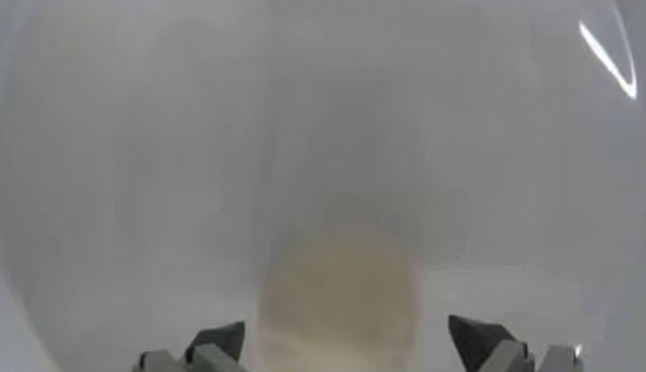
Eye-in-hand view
### Which is farther from the spot the photo was taken from, the spot at (616,356) or the spot at (153,217)?
The spot at (616,356)

### Estimate the distance from the camera to the spot at (106,356).
224 mm

### distance from camera to the spot at (353,239)?
266 mm

### How far is the spot at (415,236) from me, looking through this camera?
274 mm

### How much distance lies between the spot at (396,55) and the spot at (415,236), point to point?
92 mm

### Where along the depth axis is the spot at (396,55), counting from the camera?
267 mm

### What's the length of the vector from the spot at (106,356) to the spot at (185,133)?
103 mm

